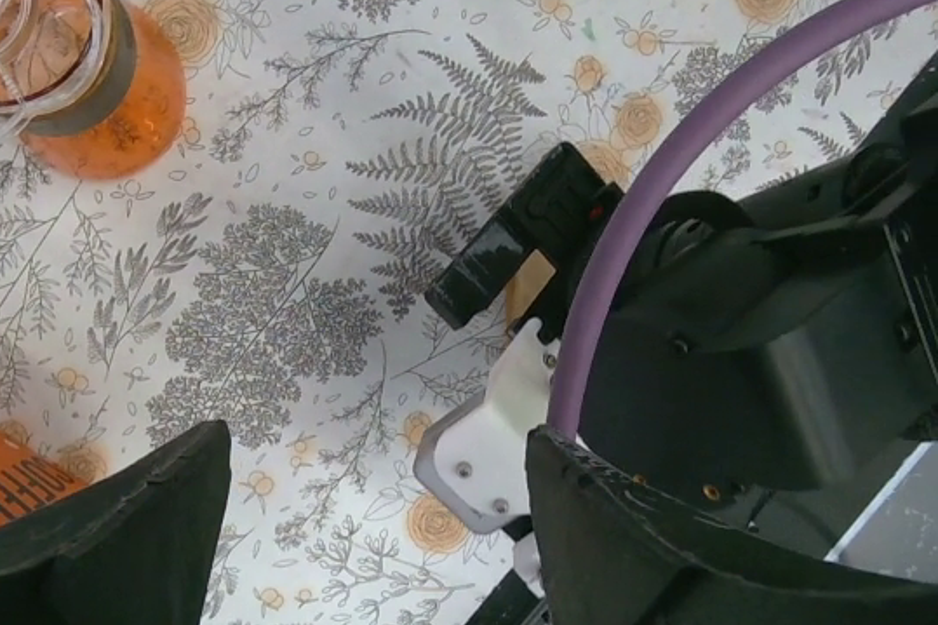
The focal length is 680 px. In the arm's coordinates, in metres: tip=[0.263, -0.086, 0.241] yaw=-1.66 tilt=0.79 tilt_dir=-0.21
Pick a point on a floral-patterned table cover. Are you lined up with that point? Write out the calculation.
Floral-patterned table cover: at (383, 75)
Going straight down, the gripper lands at: (327, 352)
Offset right in the image ~ 0.029 m
Offset up in the image ~ 0.149 m
Image right, in the arm's axes = (cos(yaw), sin(yaw)) = (cos(-1.66), sin(-1.66)) = (-0.089, -0.996)
Image up, in the arm's axes = (-sin(yaw), cos(yaw)) = (0.996, -0.089)
Move = offset right * image right + offset up * image up = 0.029 * (-0.089, -0.996) + 0.149 * (0.996, -0.089) = (0.146, -0.042) m
New position = tip + move = (0.263, -0.086) + (0.146, -0.042) = (0.409, -0.128) m
Distance to move = sqrt(0.146**2 + (-0.042)**2) = 0.152 m
Lined up (within 0.02 m)? 0.152 >= 0.02, so no
